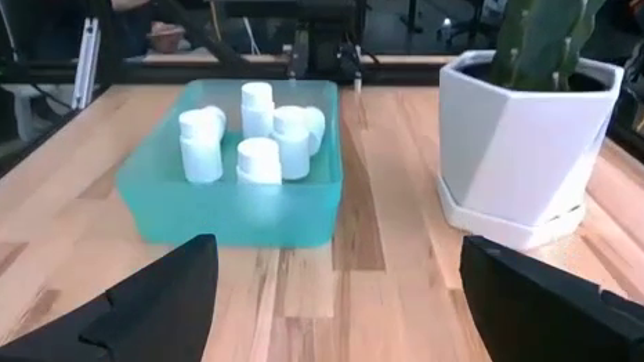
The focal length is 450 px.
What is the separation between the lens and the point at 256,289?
0.345 m

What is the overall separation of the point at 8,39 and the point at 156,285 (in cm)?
93.3

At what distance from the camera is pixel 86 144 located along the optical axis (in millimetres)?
549

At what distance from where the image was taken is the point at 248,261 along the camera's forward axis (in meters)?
0.371

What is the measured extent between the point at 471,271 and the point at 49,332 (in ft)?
0.271

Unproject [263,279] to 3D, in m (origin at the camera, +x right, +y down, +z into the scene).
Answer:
(-0.047, 0.078, 0.354)

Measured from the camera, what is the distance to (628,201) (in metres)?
0.463

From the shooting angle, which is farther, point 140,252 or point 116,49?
point 116,49

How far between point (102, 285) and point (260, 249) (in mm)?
127

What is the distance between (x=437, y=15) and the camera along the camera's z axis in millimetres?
4226

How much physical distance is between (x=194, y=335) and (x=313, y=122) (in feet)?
1.426

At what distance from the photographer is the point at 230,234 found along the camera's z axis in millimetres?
377

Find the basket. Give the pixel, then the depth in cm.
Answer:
(234, 207), 36.0 cm

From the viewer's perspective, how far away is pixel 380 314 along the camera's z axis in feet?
1.073

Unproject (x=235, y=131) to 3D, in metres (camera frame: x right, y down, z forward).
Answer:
(-0.113, -0.064, 0.581)

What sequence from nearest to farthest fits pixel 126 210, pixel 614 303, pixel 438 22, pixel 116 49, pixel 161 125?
pixel 614 303 < pixel 126 210 < pixel 161 125 < pixel 116 49 < pixel 438 22

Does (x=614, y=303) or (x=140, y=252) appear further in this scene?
(x=140, y=252)

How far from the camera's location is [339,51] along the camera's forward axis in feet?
2.409

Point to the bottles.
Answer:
(256,134)
